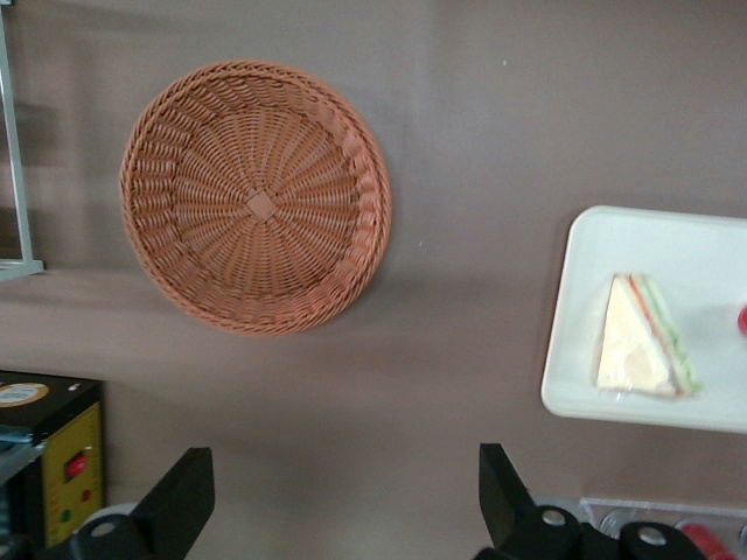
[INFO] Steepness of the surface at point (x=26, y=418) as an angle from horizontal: 86°
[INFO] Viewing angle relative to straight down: 11°
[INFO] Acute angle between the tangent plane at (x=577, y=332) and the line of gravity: 89°
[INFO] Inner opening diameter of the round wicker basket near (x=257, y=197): 27.6 centimetres
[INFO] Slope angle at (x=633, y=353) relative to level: 1°
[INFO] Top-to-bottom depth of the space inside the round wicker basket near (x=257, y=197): 4.3 centimetres
